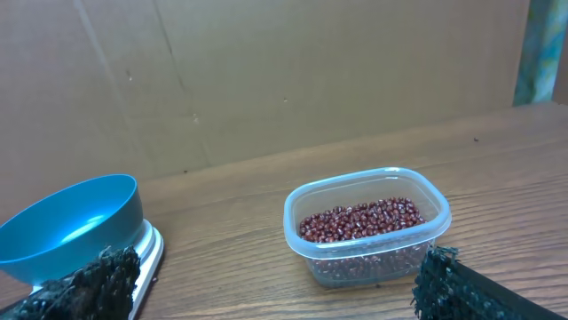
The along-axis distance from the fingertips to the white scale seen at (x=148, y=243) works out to 221 mm.
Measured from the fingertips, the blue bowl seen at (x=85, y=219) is 439 mm away.
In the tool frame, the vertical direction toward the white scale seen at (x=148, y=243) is down.
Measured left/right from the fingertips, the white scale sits 175 mm left.
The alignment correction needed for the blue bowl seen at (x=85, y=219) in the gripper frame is 290 mm left and 184 mm down.
